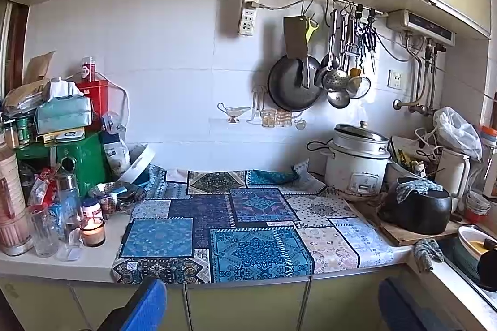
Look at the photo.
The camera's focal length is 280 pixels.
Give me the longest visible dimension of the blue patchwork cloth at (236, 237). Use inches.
Roughly 10.3 in.
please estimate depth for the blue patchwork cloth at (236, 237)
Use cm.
Roughly 76.6 cm.
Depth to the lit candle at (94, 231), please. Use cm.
Roughly 62.3 cm.
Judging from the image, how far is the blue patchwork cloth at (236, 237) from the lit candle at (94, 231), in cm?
Roughly 40.0 cm.
